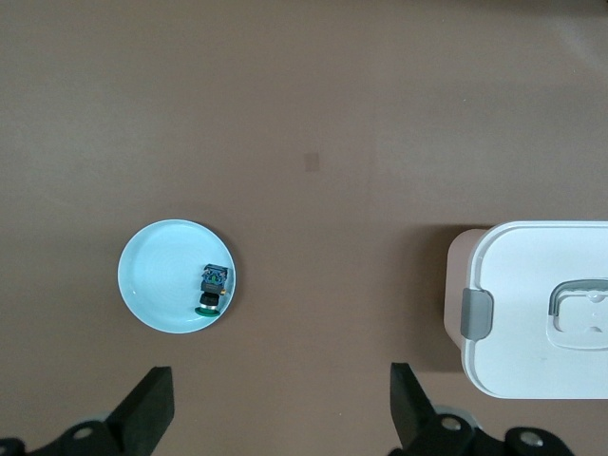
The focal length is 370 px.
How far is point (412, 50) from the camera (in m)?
0.574
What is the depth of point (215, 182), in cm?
58.6
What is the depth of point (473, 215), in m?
0.605
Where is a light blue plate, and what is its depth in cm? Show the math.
Position in the image: (165, 256)
Edges: (118, 276), (235, 276)
Size in the image = 235 − 118 = 117 px
Physical size ≈ 18.4 cm
Distance = focal length × physical size / size in the image = 370 × 18.4 / 117 = 58.2 cm
